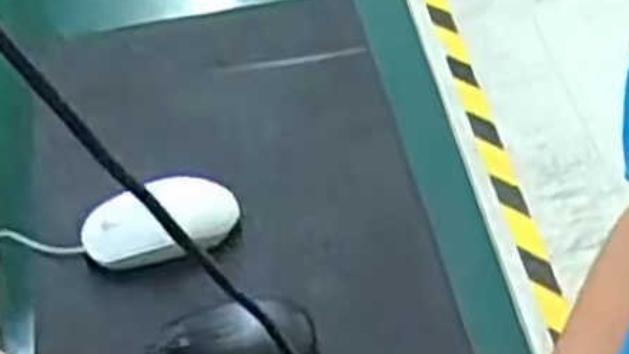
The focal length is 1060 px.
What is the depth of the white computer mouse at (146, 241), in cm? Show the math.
Edges: (81, 243), (237, 199)
Physical size: about 11.6 cm
Size in the image = sqrt((237 - 81)^2 + (243 - 199)^2) = 162 px
Distance from the camera = focal length * physical size / size in the image = 1060 * 11.6 / 162 = 75.9 cm
